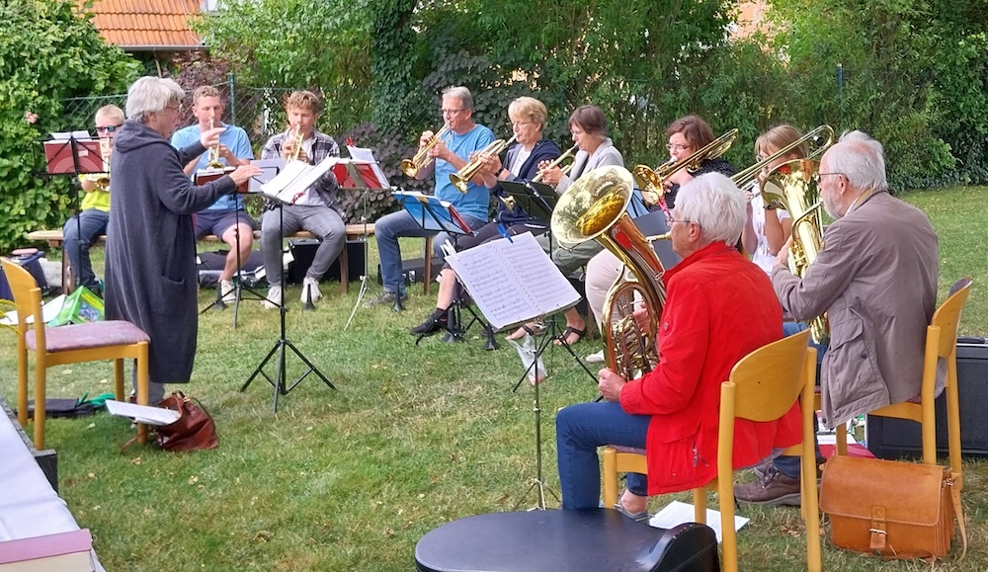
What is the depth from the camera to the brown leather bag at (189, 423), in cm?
496.5
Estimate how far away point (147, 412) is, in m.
4.672
